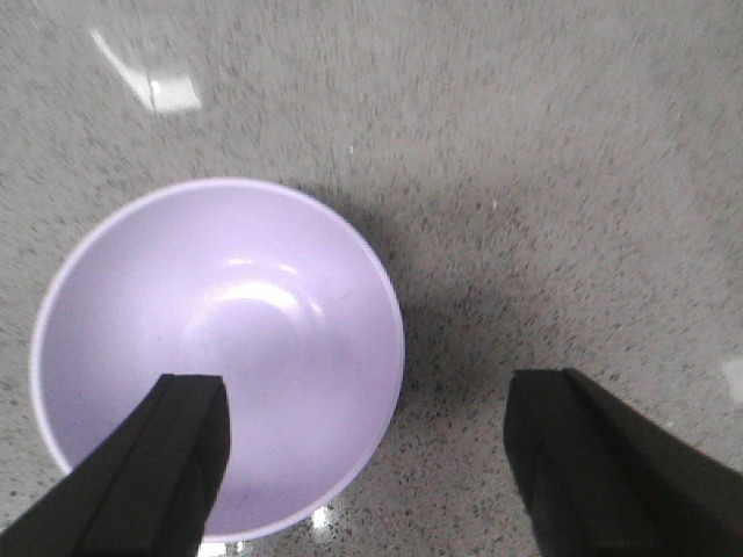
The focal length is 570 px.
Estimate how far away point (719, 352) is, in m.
0.300
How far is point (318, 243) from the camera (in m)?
0.235
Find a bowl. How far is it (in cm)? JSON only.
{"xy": [236, 279], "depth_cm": 24.8}
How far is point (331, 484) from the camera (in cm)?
21.0
